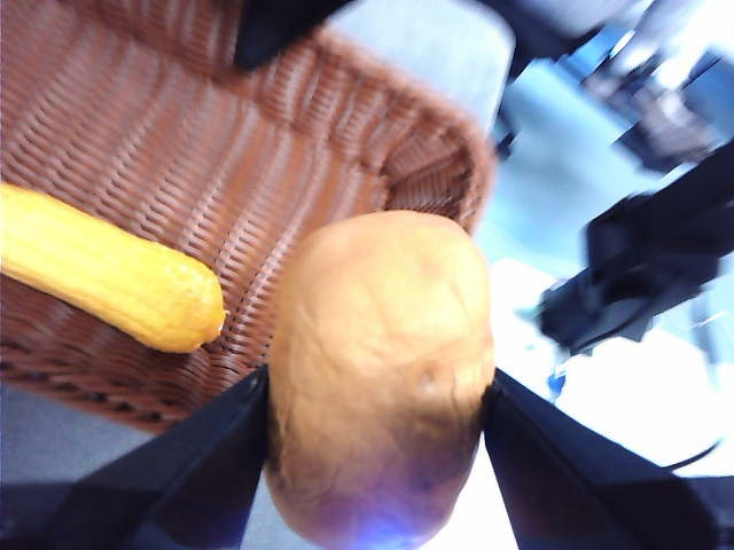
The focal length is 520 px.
Comparing pixel (635,301) and pixel (528,320), the smaller distance from the camera belongs to pixel (635,301).
Out of pixel (371,458) and pixel (395,160), the one further from the camera is pixel (395,160).
Of pixel (48,177) and pixel (332,356), the camera is closer to pixel (332,356).
The picture puts pixel (424,471) at a depth of 11.7 centimeters.
